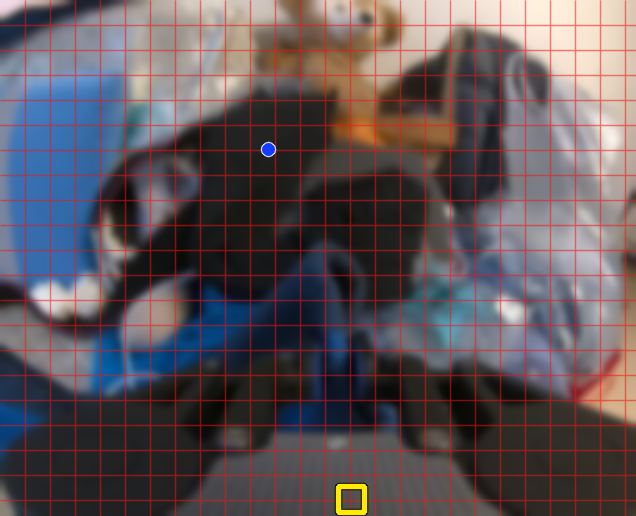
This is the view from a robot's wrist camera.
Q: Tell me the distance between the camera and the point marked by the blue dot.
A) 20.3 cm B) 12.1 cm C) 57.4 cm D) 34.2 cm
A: D
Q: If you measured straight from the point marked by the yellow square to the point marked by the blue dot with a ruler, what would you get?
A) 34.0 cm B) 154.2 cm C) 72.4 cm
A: A
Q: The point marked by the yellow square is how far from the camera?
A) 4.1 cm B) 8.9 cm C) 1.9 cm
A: A
